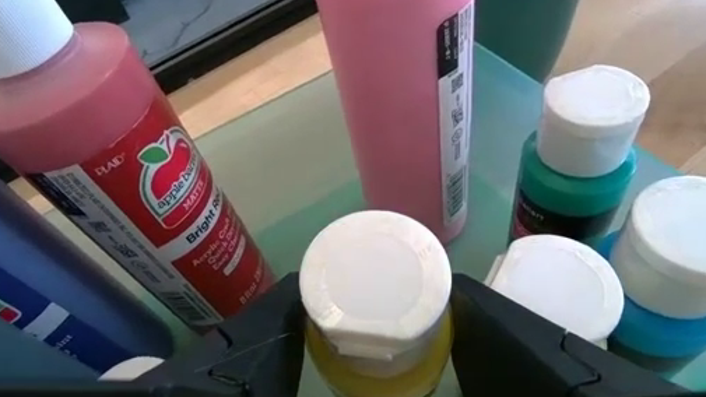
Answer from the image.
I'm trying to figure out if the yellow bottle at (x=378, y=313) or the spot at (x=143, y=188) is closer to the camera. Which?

That's the yellow bottle at (x=378, y=313).

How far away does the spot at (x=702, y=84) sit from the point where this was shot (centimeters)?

It's roughly 26.4 cm from the lens.

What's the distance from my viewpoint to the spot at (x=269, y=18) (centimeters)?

Roughly 37.3 cm.

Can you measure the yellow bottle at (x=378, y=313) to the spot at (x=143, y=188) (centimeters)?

Around 9.4 cm, point to point.

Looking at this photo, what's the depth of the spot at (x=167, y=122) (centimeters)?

Approximately 14.0 cm.

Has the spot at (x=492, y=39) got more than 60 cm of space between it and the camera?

Nope

